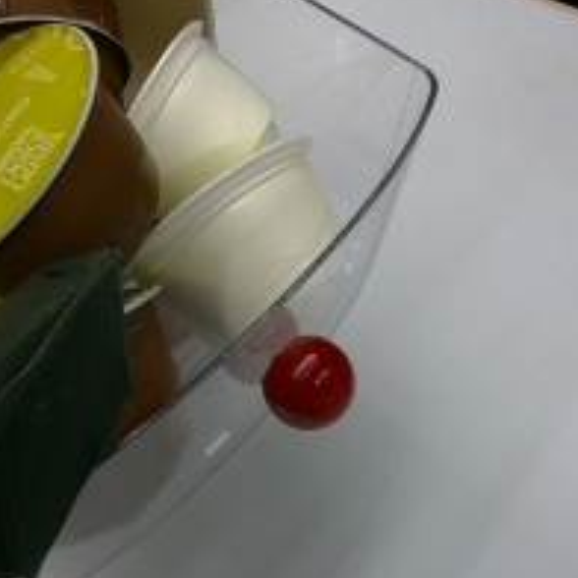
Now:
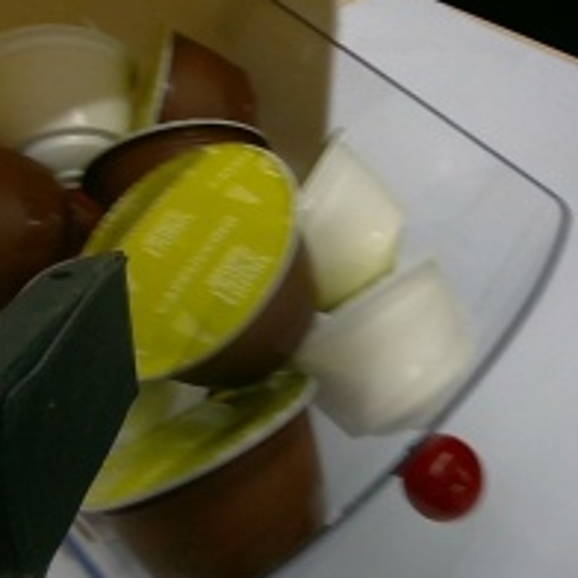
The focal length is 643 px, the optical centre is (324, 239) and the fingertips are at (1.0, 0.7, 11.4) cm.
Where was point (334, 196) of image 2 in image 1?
[184, 87]
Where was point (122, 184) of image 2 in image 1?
out of view
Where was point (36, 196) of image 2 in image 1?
out of view
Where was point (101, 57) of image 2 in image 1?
out of view
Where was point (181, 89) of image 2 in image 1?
out of view
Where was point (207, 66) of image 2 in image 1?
out of view
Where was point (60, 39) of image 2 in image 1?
out of view
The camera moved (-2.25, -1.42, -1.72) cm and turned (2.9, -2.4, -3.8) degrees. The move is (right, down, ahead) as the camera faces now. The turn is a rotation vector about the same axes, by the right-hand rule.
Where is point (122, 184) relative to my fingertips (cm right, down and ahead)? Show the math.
Same point in image 1: out of view, so can't triangulate
Depth by eye ~ 15.8 cm
Right of the camera = (x - centre x) * depth / focal length = (122 - 324) * 15.8 / 643 = -5.0 cm
Down from the camera = (y - centre y) * depth / focal length = (184 - 239) * 15.8 / 643 = -1.4 cm
From the fingertips = (right, down, depth) - fingertips = (-5.0, -1.4, 15.8) - (1.0, 0.7, 11.4) = (-6.0, -2.1, 4.4) cm
Between the fingers? no
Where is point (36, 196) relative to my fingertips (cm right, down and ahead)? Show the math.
Same point in image 1: out of view, so can't triangulate
Depth by eye ~ 15.6 cm
Right of the camera = (x - centre x) * depth / focal length = (36 - 324) * 15.6 / 643 = -7.0 cm
Down from the camera = (y - centre y) * depth / focal length = (196 - 239) * 15.6 / 643 = -1.0 cm
From the fingertips = (right, down, depth) - fingertips = (-7.0, -1.0, 15.6) - (1.0, 0.7, 11.4) = (-8.0, -1.7, 4.2) cm
Between the fingers? no
